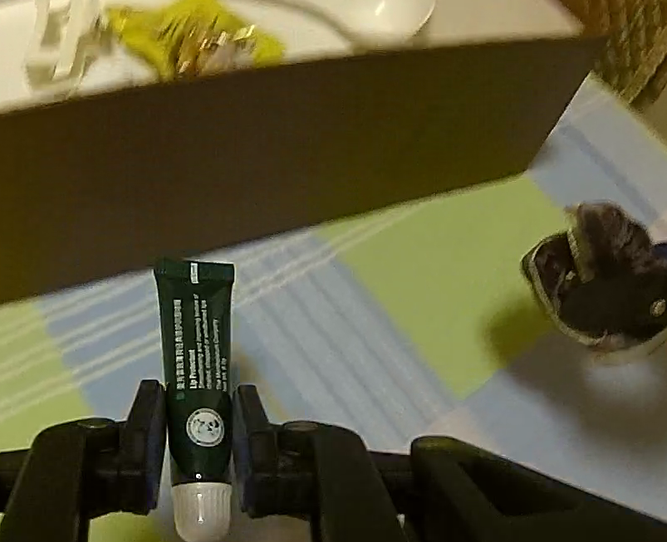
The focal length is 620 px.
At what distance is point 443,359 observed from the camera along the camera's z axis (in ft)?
0.985

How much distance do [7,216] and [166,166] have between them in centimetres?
6.6

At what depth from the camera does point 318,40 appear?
40.8cm

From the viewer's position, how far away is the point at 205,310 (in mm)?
167

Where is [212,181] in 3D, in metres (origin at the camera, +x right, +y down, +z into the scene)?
(-0.050, -0.037, 0.251)

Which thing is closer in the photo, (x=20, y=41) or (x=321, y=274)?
(x=321, y=274)

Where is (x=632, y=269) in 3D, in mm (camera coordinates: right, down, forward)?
(112, 0, 211)

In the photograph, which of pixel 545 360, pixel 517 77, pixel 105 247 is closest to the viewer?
pixel 105 247

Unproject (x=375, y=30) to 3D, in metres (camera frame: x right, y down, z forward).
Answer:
(0.034, -0.165, 0.409)

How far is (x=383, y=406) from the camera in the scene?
28.0cm

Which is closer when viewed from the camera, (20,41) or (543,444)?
(543,444)

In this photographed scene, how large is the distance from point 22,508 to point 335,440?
0.052m

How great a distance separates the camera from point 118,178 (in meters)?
0.224

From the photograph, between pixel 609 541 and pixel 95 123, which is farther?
pixel 95 123

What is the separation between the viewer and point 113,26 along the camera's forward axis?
356 millimetres

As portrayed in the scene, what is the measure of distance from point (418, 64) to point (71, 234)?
160mm

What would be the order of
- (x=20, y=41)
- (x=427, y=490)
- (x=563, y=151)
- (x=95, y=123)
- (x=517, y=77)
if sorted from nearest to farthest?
(x=427, y=490), (x=95, y=123), (x=517, y=77), (x=20, y=41), (x=563, y=151)

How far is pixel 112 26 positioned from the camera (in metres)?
0.357

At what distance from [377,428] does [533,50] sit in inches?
7.45

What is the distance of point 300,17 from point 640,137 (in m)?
0.283

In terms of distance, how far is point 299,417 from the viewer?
267 millimetres

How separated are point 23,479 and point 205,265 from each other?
10.5 centimetres

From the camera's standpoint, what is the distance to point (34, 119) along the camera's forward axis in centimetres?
18.0
